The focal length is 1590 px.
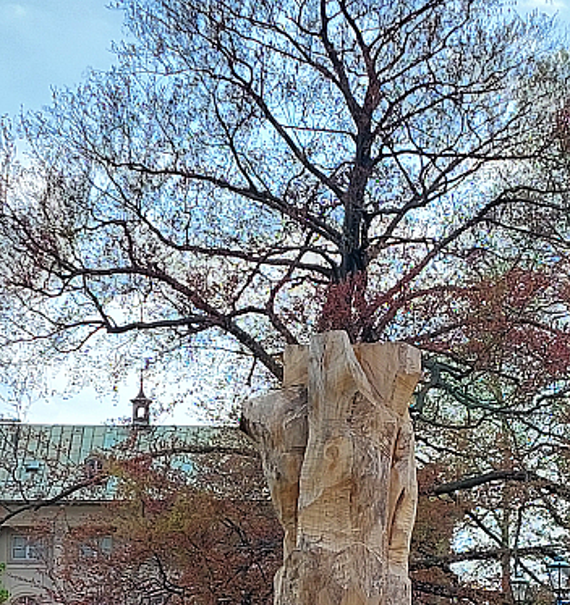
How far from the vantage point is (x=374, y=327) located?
89.2 ft

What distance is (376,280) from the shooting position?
30048 mm

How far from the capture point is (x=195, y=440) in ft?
106

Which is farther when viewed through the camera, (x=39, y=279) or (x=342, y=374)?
(x=39, y=279)

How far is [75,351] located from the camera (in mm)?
29377

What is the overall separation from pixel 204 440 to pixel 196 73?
24.9ft

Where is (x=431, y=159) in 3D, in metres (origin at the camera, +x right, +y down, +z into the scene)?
(2.75, -2.69, 29.83)

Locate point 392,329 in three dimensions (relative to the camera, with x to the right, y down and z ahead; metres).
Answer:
(1.91, 0.47, 28.18)

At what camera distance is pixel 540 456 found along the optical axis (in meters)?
31.4

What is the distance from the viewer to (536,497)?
3052 centimetres

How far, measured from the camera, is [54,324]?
29124 millimetres

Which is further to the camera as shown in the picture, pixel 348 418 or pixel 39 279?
pixel 39 279

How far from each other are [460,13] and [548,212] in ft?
14.1

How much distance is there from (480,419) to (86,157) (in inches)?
347

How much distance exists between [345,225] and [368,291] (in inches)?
100.0

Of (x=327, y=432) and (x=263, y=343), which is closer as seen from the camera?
(x=327, y=432)

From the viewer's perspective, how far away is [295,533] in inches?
568

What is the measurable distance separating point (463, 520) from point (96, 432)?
4219 cm

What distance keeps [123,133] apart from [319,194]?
3.87 metres

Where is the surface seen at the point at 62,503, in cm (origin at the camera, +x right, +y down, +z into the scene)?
(-431, 391, 3085)

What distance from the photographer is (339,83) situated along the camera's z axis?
3047 centimetres
